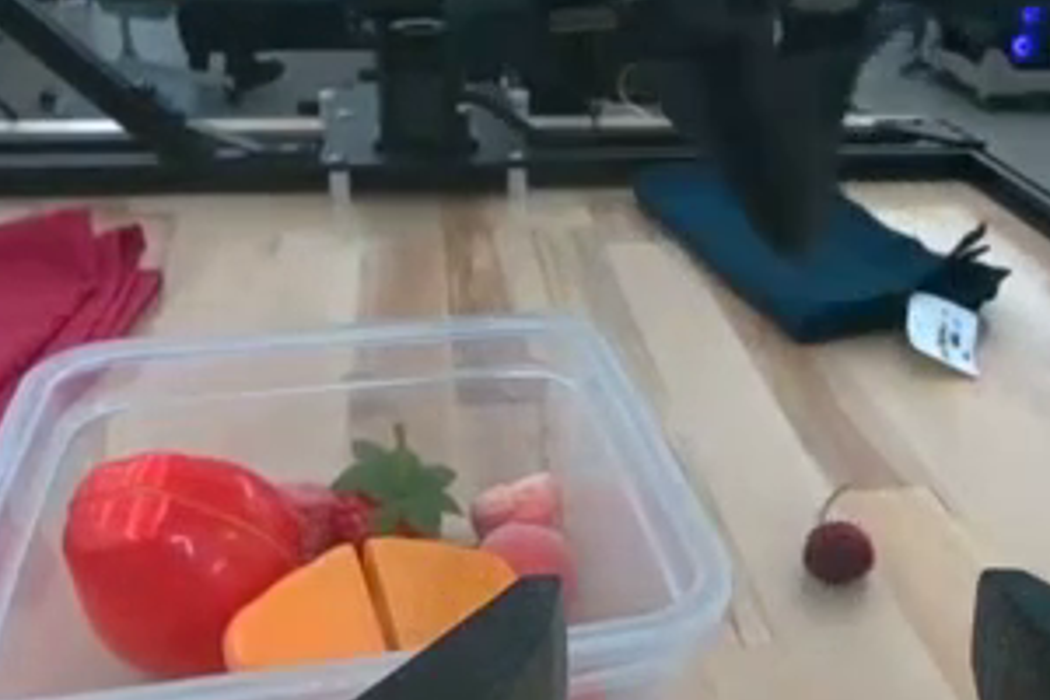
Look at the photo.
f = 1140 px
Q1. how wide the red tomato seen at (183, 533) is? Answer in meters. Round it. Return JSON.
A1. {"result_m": 0.05}

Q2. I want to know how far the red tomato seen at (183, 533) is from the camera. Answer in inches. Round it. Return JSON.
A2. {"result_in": 11}

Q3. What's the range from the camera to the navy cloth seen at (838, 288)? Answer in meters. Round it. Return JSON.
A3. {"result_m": 0.55}

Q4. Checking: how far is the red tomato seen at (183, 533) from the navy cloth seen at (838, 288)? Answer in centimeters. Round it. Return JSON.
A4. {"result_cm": 34}

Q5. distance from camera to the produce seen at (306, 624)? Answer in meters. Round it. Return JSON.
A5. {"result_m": 0.28}

